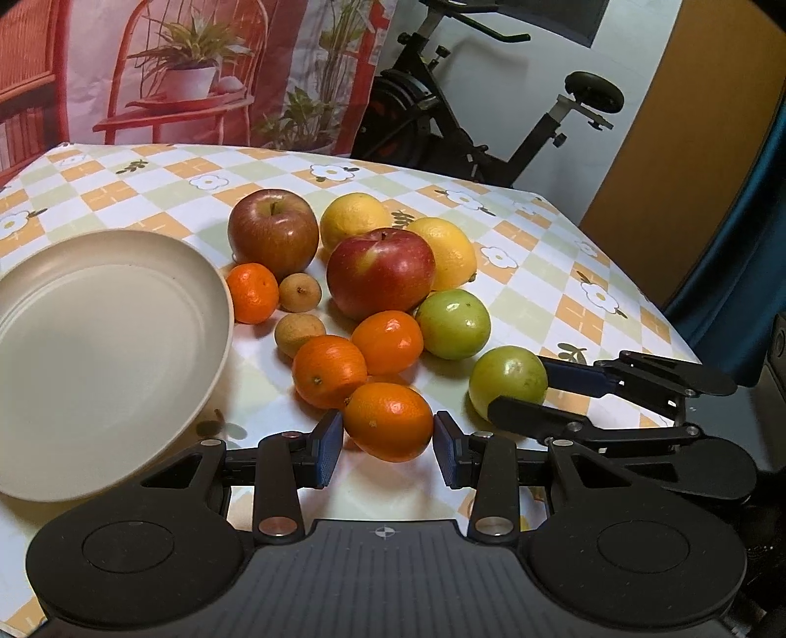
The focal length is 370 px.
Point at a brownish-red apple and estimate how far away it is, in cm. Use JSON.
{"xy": [383, 269], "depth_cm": 20.9}
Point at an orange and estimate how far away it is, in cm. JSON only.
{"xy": [388, 419], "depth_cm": 14.4}
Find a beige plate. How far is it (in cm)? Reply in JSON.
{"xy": [116, 324], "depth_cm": 18.0}
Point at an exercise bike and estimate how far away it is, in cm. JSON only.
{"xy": [407, 98], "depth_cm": 115.6}
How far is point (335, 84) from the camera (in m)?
1.003
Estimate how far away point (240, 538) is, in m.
0.056
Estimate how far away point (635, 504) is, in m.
0.057
